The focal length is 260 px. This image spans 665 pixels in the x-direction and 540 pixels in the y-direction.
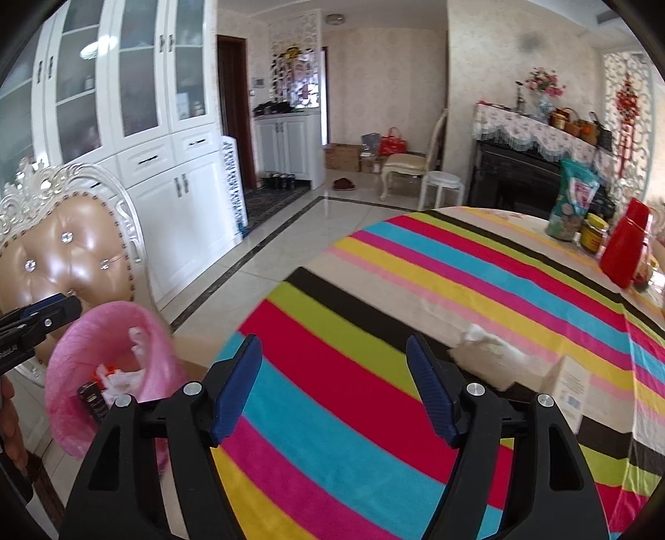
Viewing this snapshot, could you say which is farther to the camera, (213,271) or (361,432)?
(213,271)

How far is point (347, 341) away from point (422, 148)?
3.869 metres

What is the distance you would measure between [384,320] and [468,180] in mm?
2491

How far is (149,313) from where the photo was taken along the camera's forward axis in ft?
0.919

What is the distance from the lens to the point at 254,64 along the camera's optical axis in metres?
2.292

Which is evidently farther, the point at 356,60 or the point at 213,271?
the point at 356,60

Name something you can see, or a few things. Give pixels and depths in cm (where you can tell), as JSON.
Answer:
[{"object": "bin", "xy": [108, 360]}, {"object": "desk", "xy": [333, 374], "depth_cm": 26.7}, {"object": "box", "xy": [576, 386]}, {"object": "wrapper", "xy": [491, 357], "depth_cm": 23.2}]

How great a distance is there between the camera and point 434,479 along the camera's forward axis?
0.538 ft

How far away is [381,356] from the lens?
285mm

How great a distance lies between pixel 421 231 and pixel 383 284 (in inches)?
8.12

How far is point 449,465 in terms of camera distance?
0.173 metres

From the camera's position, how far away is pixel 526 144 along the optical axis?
1.513 meters

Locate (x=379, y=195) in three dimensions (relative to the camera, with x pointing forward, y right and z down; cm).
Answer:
(288.5, 52.5, -93.4)

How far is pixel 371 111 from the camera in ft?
10.915

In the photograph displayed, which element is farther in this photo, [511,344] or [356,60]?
[356,60]

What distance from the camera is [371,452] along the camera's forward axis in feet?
0.635

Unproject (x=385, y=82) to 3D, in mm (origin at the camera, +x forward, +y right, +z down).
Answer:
(2955, 753, -2847)

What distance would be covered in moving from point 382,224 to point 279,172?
2.900 meters
